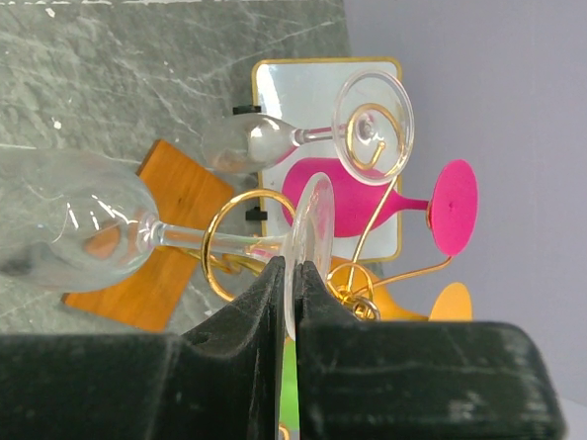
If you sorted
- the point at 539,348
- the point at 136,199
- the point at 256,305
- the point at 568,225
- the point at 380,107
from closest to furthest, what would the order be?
the point at 256,305
the point at 136,199
the point at 380,107
the point at 568,225
the point at 539,348

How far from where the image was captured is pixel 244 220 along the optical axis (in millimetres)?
576

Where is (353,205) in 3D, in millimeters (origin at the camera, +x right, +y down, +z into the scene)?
(53, -13, 344)

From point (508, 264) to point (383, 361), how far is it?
64.9 centimetres

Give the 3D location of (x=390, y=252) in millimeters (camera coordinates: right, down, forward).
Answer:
(151, 50, 597)

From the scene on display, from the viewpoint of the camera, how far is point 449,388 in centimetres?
3.1

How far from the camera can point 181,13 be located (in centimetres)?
48.4

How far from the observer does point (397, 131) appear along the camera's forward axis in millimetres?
253

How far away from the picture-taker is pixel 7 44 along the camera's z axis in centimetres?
38.3

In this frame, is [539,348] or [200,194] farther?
[539,348]

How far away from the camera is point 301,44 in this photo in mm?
608

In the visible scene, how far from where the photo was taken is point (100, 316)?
46.0cm

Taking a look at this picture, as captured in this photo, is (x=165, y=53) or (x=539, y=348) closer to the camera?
(x=165, y=53)

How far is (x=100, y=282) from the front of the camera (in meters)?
0.185

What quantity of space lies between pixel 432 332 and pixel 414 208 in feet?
0.997

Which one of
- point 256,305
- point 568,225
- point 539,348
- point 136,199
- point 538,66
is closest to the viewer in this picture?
point 256,305

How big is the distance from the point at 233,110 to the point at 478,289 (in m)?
0.488

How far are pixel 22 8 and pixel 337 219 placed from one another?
1.213ft

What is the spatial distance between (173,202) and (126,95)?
0.134 m

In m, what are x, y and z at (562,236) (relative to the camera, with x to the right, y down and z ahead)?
(0.371, 0.023, 0.516)

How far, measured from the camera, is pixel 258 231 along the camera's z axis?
0.591 metres

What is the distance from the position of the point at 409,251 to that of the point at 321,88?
36.2cm

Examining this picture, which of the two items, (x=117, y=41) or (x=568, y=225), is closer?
(x=117, y=41)
